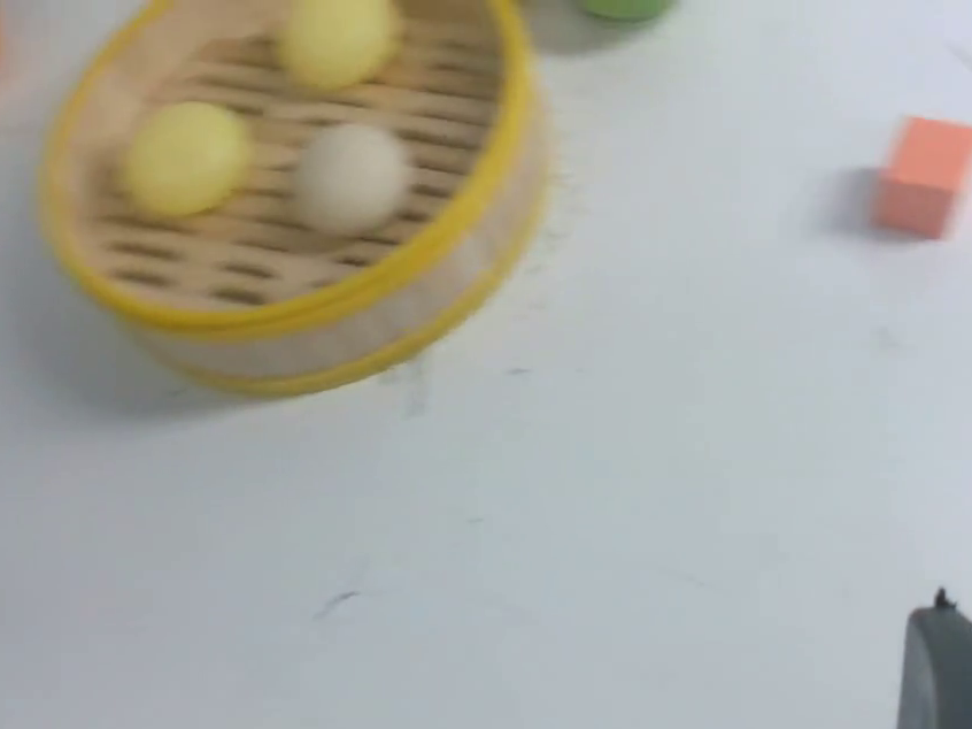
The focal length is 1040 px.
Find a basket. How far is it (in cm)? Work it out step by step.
Position in the image: (336, 331)
Endpoints: (37, 197), (544, 197)
Size in the image = 544 - 37 = 507 px
Actual size: about 22.8 cm
Distance from the camera = focal length * actual size / size in the image = 1040 * 22.8 / 507 = 46.8 cm
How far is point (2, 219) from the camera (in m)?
0.561
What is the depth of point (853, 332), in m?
0.452
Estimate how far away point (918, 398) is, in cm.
43.5
